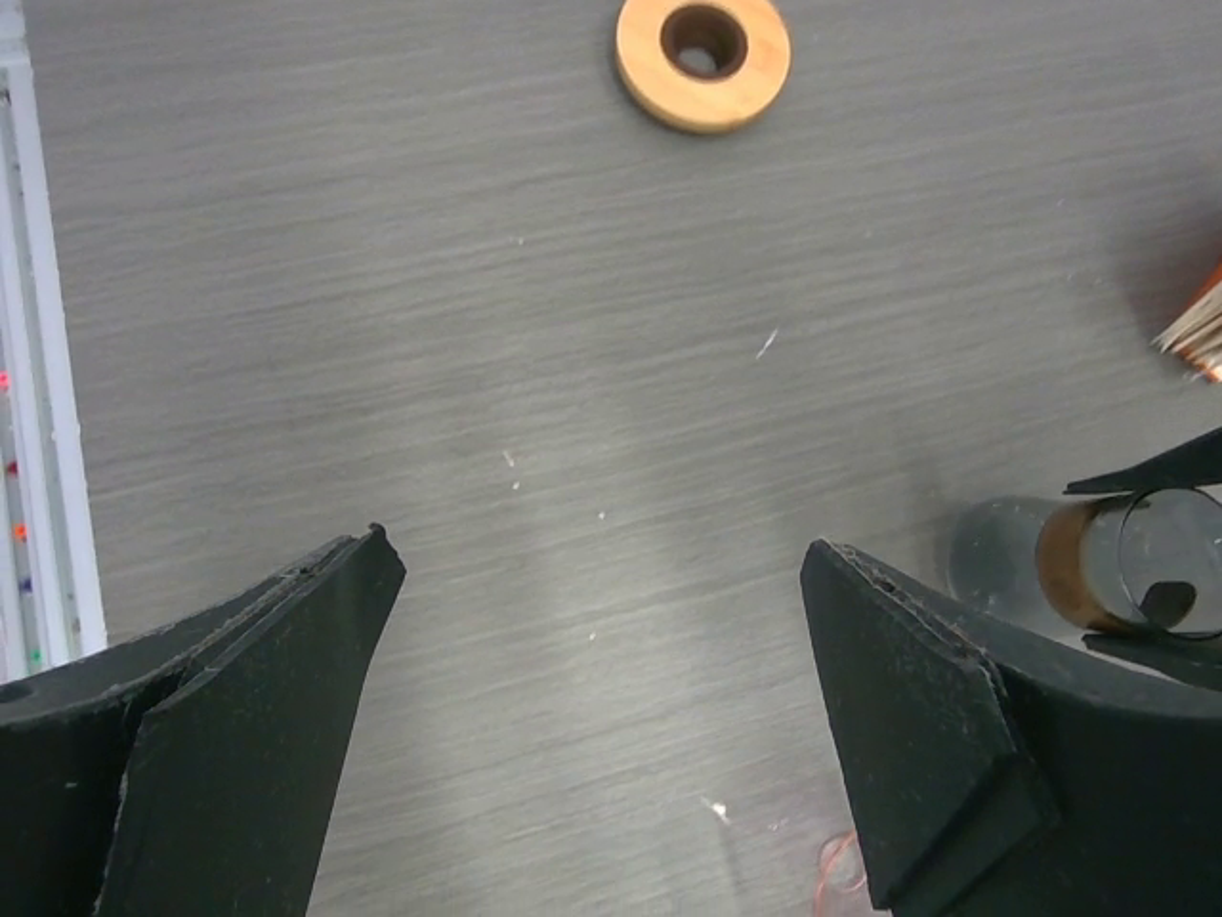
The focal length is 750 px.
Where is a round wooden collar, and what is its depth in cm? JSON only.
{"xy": [739, 37], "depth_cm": 51.0}
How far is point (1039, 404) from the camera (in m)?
0.514
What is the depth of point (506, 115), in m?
0.507
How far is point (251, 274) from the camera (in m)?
0.467
